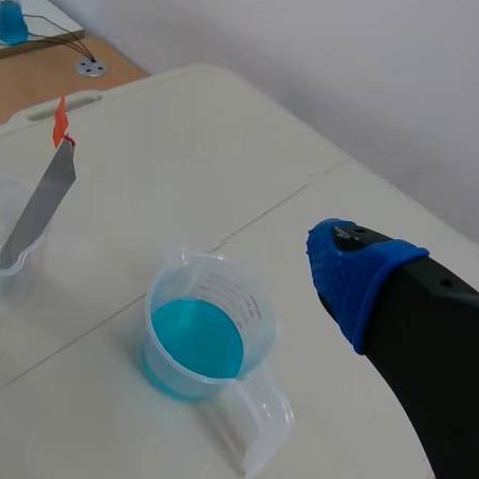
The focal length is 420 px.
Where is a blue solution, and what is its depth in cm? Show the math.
Pixel: (11, 26)
Edge pixels: (12, 1), (12, 43)
Apparent size = 43 - 1 = 42 px
Actual size ≈ 8.8 cm
Distance from the camera = focal length × actual size / apparent size = 420 × 8.8 / 42 = 88.0 cm
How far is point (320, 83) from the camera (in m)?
0.688
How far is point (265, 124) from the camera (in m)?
0.565
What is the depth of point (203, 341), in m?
0.335
